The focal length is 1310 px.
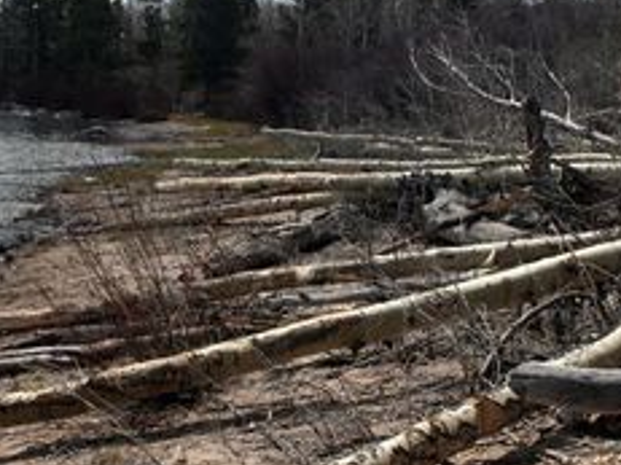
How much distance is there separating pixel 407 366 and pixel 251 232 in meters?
7.77

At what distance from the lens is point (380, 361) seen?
361 inches

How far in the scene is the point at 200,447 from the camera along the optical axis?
25.6 ft

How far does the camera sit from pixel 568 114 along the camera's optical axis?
13.5 metres

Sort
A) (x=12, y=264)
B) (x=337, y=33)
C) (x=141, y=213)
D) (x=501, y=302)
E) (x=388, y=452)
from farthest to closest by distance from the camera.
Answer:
(x=337, y=33) > (x=12, y=264) > (x=141, y=213) > (x=501, y=302) > (x=388, y=452)

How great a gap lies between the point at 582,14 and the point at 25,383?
2426 cm

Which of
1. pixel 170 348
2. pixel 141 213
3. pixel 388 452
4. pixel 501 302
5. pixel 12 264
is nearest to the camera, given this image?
pixel 388 452

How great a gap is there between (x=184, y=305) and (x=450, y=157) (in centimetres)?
825

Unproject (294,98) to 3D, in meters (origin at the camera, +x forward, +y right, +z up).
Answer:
(54.83, -0.66, 5.63)

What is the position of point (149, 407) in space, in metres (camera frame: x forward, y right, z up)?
(8.57, -1.04, -1.13)

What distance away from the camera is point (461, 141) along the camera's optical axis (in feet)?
52.4

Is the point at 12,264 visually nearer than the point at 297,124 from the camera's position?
Yes

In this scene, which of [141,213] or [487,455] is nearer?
[487,455]

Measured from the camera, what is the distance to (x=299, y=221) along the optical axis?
52.0 feet

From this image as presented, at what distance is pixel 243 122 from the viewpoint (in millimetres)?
59465

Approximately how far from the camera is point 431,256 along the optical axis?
32.1 feet

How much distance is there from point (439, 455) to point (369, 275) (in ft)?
12.6

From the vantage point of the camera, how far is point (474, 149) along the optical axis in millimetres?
15598

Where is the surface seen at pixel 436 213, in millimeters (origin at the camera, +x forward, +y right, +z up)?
(12336, 1196, 178)

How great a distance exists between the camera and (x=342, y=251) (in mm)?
13445

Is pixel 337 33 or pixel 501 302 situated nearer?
pixel 501 302

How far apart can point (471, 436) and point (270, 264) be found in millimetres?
7483

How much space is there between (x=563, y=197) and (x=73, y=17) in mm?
69450
